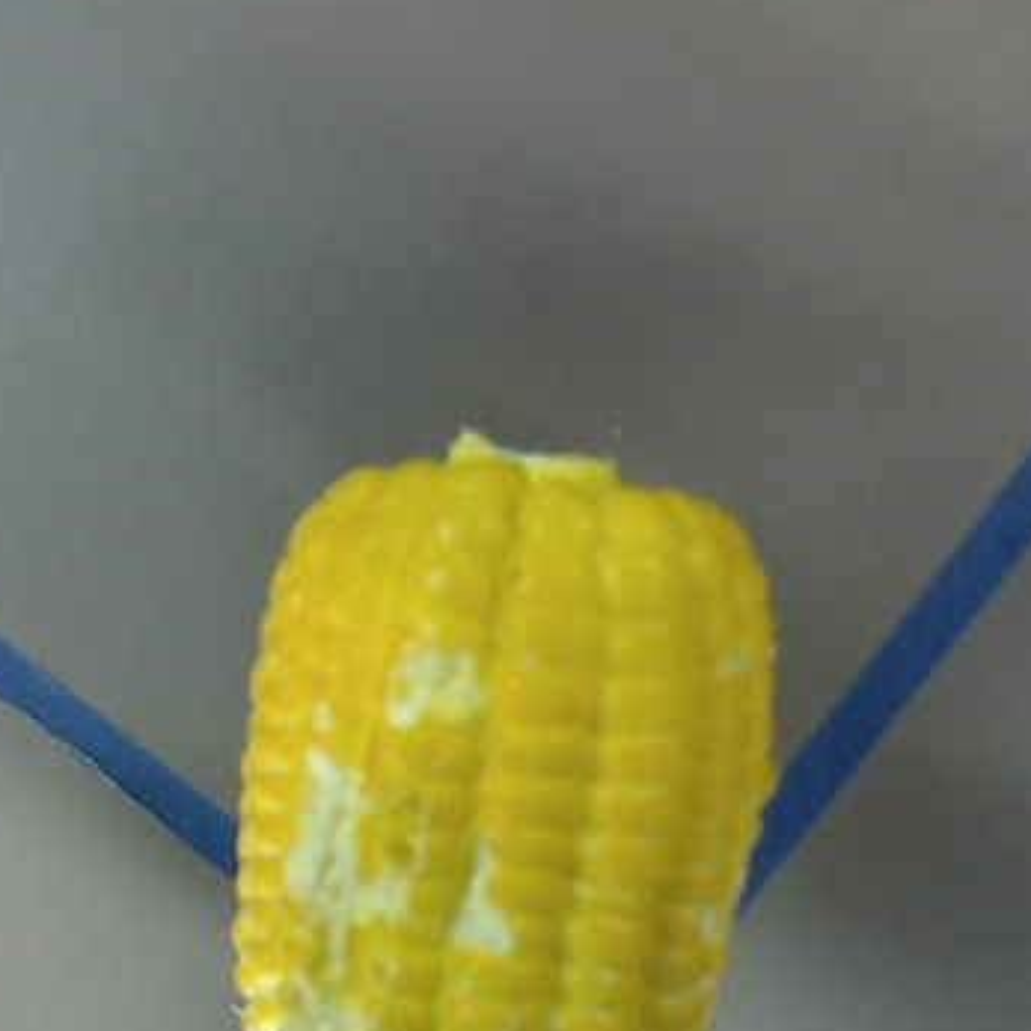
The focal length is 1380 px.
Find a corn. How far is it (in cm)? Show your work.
Position in the image: (509, 753)
Opposite edges: (240, 888), (725, 938)
Size in pixels = √((725 − 240)² + (938 − 888)²) = 488 px
Physical size ≈ 4.3 cm
Depth = focal length × physical size ÷ size in pixels = 1380 × 4.3 ÷ 488 = 12.2 cm
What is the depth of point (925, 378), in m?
0.249
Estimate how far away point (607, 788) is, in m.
0.114
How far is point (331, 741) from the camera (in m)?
0.118
